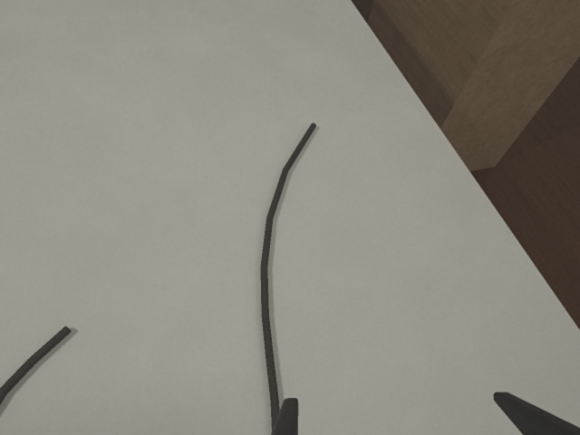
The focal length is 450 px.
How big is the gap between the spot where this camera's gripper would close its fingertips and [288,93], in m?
0.281

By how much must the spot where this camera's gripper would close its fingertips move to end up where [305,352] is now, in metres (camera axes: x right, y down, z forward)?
(-0.027, 0.014, 0.100)

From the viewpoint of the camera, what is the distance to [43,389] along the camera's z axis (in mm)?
224

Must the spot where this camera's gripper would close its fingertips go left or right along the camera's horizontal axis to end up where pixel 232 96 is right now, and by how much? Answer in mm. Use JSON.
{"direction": "left", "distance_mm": 82}

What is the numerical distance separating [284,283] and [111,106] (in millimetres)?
191

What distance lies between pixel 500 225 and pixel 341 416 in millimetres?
184

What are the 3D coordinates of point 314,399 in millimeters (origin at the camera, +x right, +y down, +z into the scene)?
(13, 96, 240)

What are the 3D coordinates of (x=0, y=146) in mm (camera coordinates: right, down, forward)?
(-196, -48, 305)

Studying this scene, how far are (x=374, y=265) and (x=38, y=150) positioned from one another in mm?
239

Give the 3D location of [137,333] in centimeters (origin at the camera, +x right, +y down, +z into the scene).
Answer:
(-8.3, 6.3, 24.6)

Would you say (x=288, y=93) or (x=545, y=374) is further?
(x=288, y=93)

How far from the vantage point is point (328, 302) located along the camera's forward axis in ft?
0.897

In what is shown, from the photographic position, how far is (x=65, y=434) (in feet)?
0.704

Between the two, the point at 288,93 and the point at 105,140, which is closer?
the point at 105,140

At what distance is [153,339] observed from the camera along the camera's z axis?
24.6 centimetres

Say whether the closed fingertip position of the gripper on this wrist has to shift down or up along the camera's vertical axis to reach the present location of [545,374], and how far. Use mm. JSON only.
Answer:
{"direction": "down", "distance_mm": 31}

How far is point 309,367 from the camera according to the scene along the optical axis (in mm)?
249

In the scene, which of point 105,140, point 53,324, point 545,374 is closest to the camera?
point 53,324

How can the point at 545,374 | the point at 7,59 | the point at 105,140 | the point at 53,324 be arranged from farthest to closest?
the point at 7,59 → the point at 105,140 → the point at 545,374 → the point at 53,324

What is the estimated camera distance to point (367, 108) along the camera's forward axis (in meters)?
0.381

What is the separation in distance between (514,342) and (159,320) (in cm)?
21.2

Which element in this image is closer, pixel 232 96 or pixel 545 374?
pixel 545 374

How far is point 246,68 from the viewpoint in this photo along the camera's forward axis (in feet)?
1.276

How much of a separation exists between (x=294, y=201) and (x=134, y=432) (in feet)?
0.552

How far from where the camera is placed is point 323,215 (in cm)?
31.0

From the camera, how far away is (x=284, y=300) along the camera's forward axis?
270 mm

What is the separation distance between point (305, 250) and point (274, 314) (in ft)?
0.162
